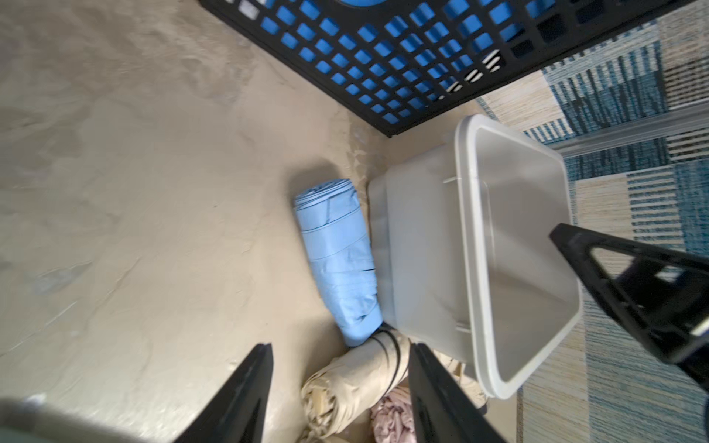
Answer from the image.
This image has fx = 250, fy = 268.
<question>Work out how far point (464, 34) is from the camera's viewpoint.
A) 20.5 cm
B) 37.6 cm
C) 11.2 cm
D) 69.0 cm</question>
<answer>A)</answer>
<question>Depth estimate for point (178, 107), please.
A) 10.0 cm
B) 20.7 cm
C) 42.5 cm</question>
<answer>B)</answer>
<question>How far does point (346, 235) lie from the point of view of this shot?
A) 11.4 cm
B) 24.3 cm
C) 5.3 cm</question>
<answer>B)</answer>
<question>Relative to the camera, is point (627, 403) nearer than point (457, 188)?
A) Yes
B) No</question>
<answer>B)</answer>
<question>How far is point (525, 56) from me, looking through this camera?
A) 21.2 cm
B) 44.0 cm
C) 91.0 cm</question>
<answer>A)</answer>
<question>depth of point (231, 330)
A) 12.7 cm
B) 21.2 cm
C) 35.4 cm
D) 59.2 cm</question>
<answer>B)</answer>
